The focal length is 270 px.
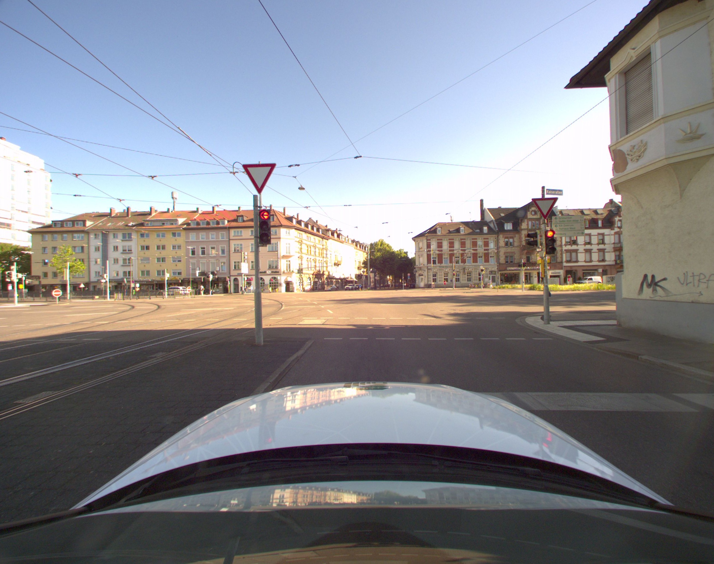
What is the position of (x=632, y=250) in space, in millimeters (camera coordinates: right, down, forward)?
(7369, -804, 7287)

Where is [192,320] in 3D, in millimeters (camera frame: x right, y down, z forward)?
(-6748, 1589, 10631)

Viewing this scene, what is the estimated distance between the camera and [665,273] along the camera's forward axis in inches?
256

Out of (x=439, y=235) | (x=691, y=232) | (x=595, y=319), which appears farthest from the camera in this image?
(x=439, y=235)

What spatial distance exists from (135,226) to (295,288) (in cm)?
3725

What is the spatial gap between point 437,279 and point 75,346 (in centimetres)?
5627

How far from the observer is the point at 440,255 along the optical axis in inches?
2264

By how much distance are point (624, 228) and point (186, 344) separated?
1197 centimetres

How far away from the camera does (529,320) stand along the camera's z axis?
9.91 m

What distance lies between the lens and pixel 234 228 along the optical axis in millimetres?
58208

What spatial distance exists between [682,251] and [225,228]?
6485cm

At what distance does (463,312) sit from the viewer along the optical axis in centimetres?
1264

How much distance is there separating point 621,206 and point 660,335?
11.3 feet

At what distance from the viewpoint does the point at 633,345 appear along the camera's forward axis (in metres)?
5.77

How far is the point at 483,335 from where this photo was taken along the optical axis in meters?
7.43

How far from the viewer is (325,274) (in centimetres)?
7425

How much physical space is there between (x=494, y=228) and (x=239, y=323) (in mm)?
60196

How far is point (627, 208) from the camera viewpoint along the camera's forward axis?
740 centimetres

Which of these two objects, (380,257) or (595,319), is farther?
(380,257)

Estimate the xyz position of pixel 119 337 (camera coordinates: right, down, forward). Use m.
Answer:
(-6.78, 1.58, 7.46)

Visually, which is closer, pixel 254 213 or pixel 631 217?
pixel 254 213

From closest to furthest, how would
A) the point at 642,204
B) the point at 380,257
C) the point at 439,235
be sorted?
the point at 642,204, the point at 439,235, the point at 380,257

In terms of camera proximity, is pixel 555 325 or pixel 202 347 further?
pixel 555 325
